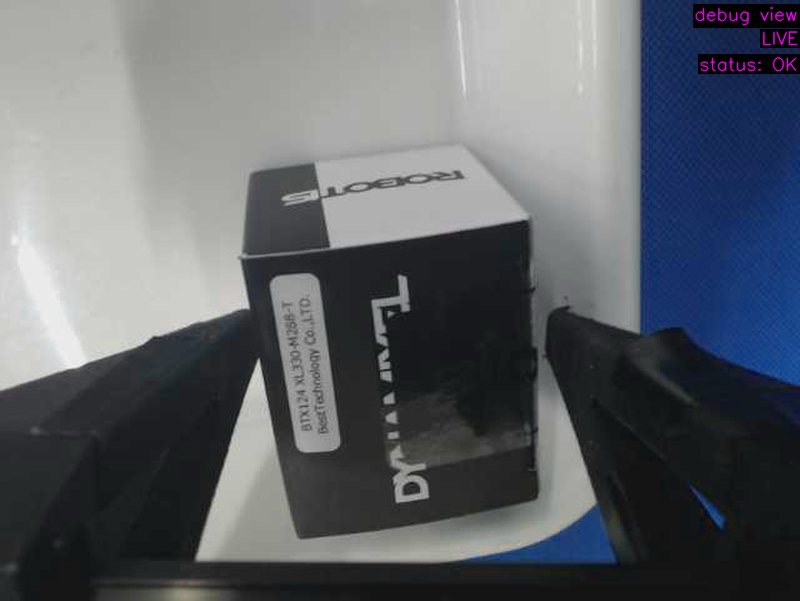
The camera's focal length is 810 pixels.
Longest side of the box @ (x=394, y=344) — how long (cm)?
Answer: 7.6 cm
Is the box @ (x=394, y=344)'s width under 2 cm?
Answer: No
